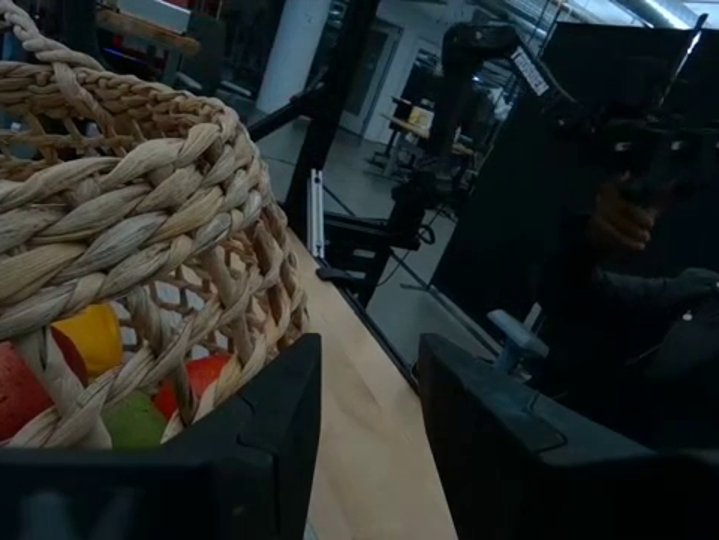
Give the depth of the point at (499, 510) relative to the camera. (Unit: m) The depth is 0.070 meters.
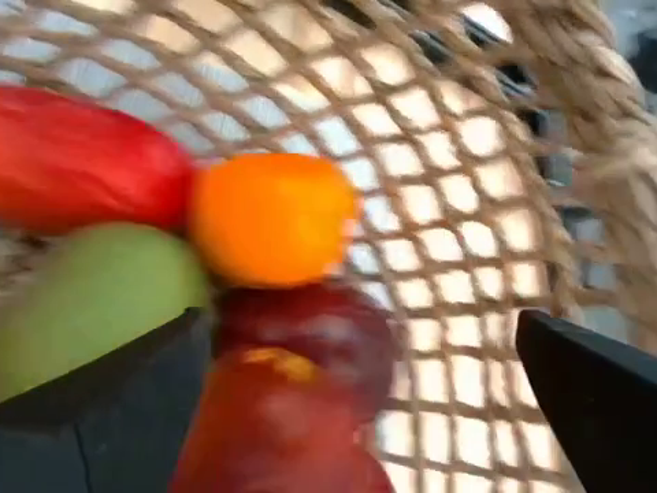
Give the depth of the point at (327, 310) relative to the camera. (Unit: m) The depth is 0.199 meters.
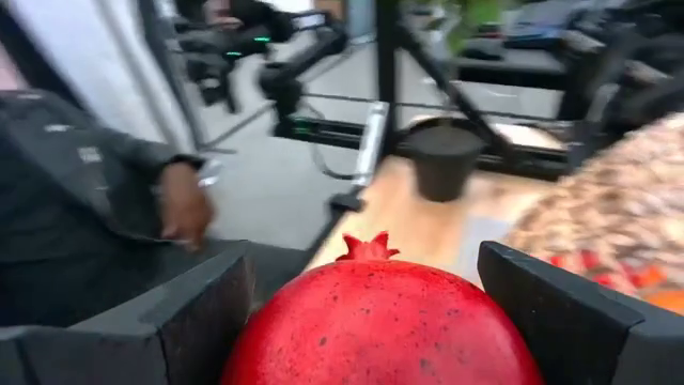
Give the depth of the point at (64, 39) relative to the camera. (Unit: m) The depth is 1.791 meters.
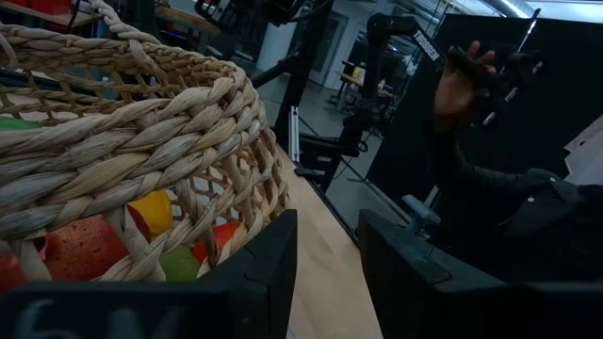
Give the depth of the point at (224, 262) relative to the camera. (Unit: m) The depth is 0.066 meters.
